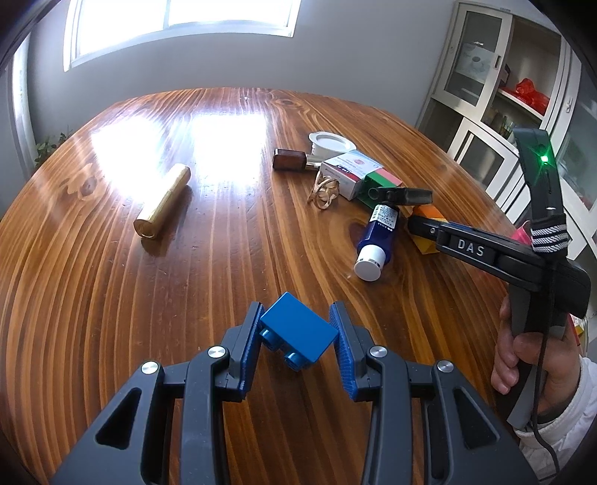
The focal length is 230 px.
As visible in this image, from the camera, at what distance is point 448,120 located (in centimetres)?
118.0

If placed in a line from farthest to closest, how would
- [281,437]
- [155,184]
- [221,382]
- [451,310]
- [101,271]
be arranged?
[155,184]
[451,310]
[101,271]
[281,437]
[221,382]

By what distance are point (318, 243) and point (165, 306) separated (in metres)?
0.13

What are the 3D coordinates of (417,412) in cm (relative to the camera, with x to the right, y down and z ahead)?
(7.9, 10.5, 10.4)

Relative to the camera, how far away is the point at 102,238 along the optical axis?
0.15 meters

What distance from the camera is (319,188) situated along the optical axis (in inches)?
7.90

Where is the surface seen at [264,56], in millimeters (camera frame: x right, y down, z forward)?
(-153, -983, 852)

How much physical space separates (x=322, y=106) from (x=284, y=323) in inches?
23.24

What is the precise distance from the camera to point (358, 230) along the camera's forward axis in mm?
208

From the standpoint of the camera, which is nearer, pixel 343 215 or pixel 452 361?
pixel 452 361

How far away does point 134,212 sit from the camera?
0.17 metres

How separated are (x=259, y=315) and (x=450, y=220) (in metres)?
0.29

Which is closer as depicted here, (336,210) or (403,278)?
(403,278)

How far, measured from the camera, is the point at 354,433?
97mm

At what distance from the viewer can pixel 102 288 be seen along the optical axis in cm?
12.3

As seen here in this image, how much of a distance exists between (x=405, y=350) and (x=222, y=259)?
0.480ft

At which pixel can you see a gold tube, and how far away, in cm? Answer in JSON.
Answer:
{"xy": [162, 202], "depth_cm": 16.2}

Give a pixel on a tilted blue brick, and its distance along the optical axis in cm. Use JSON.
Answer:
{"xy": [299, 333], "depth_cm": 9.4}

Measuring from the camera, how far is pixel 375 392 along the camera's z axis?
63 mm
